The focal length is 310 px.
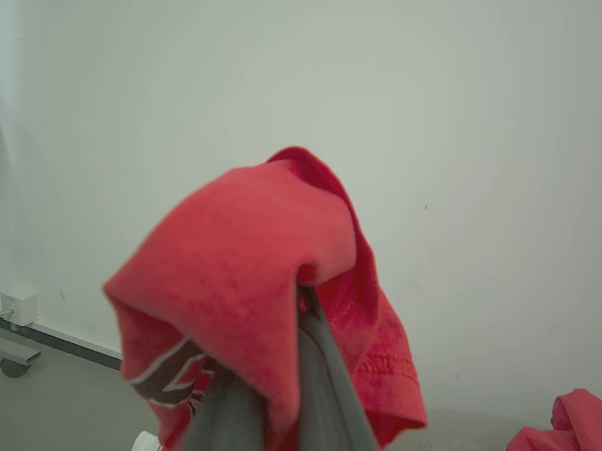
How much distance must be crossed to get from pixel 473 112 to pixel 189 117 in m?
0.555

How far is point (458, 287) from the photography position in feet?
1.993

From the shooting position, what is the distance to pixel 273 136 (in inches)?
24.99

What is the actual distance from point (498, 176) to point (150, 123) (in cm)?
71.5

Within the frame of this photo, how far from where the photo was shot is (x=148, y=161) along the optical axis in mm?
695

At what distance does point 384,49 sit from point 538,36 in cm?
25.1

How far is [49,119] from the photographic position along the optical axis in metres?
0.727

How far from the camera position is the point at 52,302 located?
2.678 ft

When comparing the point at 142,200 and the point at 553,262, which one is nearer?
the point at 553,262

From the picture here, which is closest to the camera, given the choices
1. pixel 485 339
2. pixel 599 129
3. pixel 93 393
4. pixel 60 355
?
pixel 599 129

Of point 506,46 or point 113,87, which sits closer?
point 506,46

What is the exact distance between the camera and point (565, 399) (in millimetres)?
335

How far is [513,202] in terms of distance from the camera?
56.8cm

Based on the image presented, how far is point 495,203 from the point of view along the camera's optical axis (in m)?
0.575

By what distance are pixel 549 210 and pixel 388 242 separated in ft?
0.933

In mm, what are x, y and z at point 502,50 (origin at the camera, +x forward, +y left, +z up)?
(540, -340, 296)

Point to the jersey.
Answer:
(262, 251)

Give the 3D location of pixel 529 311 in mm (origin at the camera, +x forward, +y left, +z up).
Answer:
(588, -442, -165)
